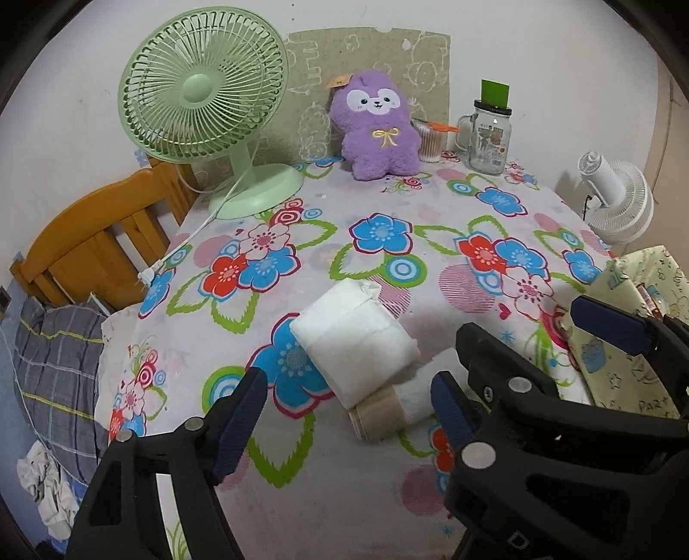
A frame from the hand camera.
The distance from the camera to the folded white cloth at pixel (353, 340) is 19 centimeters.
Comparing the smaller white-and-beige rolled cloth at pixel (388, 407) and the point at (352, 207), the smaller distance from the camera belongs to the smaller white-and-beige rolled cloth at pixel (388, 407).
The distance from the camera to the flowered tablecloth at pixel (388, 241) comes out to 30 centimeters.
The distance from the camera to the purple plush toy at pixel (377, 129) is 35 centimeters.
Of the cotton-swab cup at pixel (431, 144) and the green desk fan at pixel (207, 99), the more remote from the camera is the cotton-swab cup.
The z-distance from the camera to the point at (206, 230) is 36 centimeters.
